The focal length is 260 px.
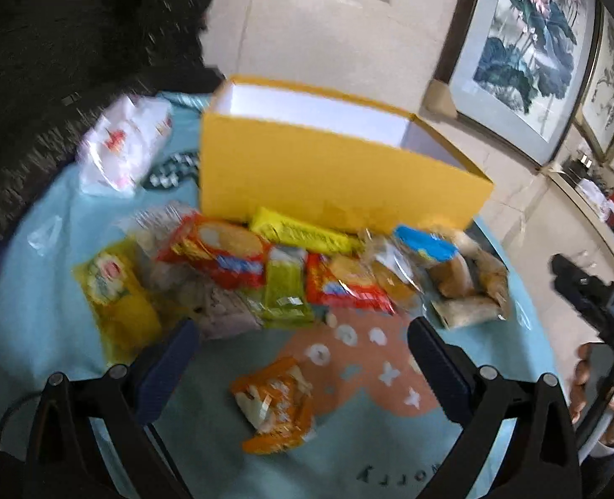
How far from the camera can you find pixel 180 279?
0.175 m

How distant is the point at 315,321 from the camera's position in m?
0.209

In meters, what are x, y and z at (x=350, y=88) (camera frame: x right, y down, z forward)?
(0.108, -0.391, 0.530)

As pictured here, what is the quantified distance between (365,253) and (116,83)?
49.5cm

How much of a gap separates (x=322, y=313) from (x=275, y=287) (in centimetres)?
4.7

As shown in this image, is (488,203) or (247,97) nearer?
(247,97)

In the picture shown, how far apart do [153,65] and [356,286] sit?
1.867 ft

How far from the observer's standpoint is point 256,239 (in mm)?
185

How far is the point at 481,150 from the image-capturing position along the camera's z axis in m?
0.660

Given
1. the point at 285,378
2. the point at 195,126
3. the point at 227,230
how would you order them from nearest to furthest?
1. the point at 285,378
2. the point at 227,230
3. the point at 195,126

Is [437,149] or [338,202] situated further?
[437,149]

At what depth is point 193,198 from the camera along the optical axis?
0.273 m

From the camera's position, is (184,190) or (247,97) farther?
(247,97)

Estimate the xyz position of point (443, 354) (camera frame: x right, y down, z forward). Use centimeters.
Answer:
(4.9, 3.7, 7.7)

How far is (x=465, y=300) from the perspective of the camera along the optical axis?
0.778 feet

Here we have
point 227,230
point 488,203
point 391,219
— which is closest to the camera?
point 227,230

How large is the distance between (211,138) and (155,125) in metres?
0.199

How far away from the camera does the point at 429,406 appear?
0.169 meters

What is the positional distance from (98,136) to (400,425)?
415mm

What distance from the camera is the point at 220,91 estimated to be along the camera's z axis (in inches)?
8.89

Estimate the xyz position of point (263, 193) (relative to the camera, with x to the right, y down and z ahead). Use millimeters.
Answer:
(-39, -50, 223)

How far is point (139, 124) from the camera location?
27.5 cm

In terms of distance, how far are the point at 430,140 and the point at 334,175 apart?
0.256m
